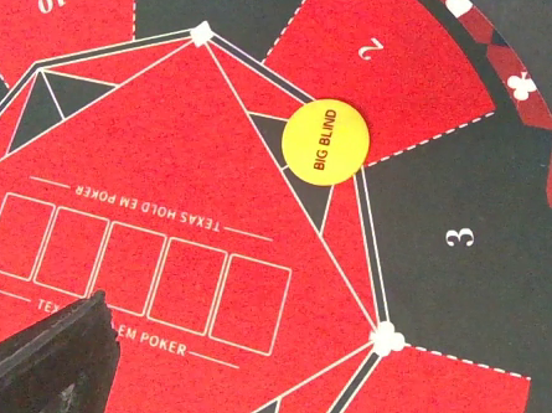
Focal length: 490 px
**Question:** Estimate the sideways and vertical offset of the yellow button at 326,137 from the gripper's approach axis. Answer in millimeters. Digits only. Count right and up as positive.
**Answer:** [-4, -37]

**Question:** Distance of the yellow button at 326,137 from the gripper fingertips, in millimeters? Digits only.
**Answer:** 179

